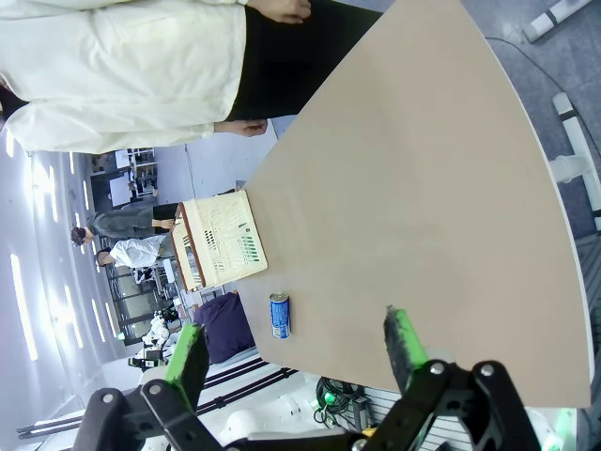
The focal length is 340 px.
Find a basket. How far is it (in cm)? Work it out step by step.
Pixel: (218, 248)
Edges: (203, 199), (228, 282)
Apparent size = sqrt((228 - 203)**2 + (282 - 199)**2) = 87 px
True size ~ 25.4 cm
Depth = focal length * true size / apparent size = 340 * 25.4 / 87 = 99.3 cm
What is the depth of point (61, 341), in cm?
354.2
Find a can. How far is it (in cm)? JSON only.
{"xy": [280, 301], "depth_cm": 90.5}
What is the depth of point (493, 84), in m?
0.324
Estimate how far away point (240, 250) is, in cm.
98.0
